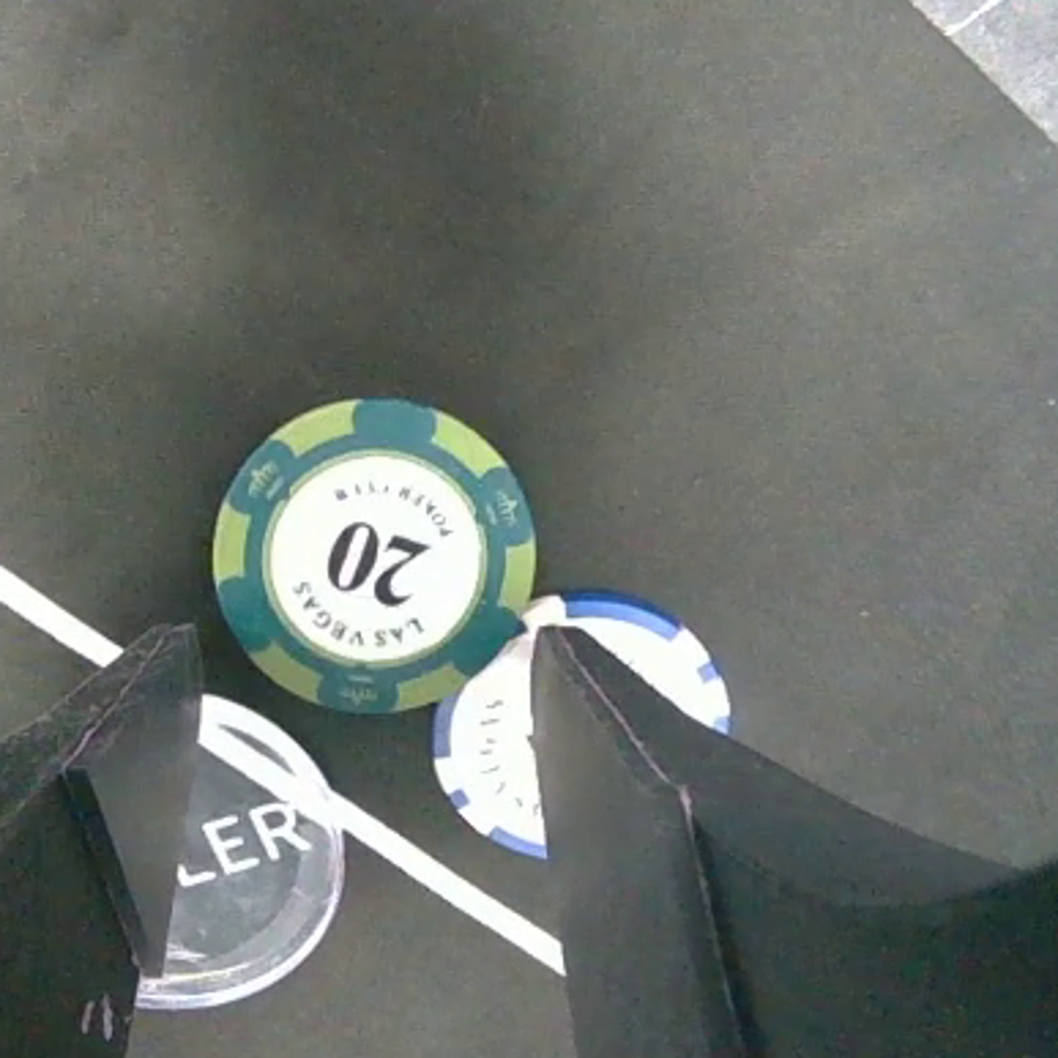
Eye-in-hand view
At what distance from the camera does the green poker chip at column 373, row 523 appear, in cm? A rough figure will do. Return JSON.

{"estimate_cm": 15}

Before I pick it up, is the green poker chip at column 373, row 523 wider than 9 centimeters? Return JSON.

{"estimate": false}

